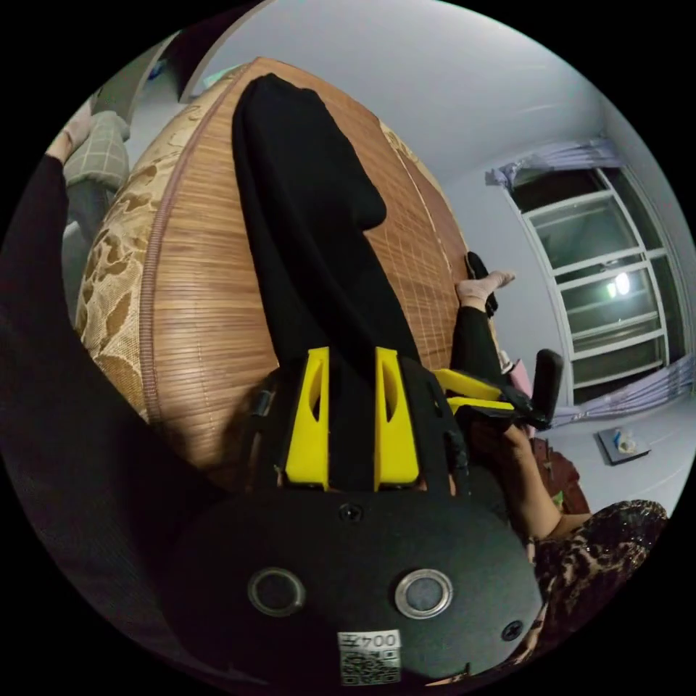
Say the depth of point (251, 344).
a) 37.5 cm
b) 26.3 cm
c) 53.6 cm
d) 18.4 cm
d

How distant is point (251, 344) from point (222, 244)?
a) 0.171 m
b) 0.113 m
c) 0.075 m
b

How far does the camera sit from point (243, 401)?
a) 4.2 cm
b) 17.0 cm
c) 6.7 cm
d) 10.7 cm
b

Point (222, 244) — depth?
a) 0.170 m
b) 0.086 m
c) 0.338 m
a

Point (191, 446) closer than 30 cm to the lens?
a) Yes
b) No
a

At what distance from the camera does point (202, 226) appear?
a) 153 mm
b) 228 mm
a

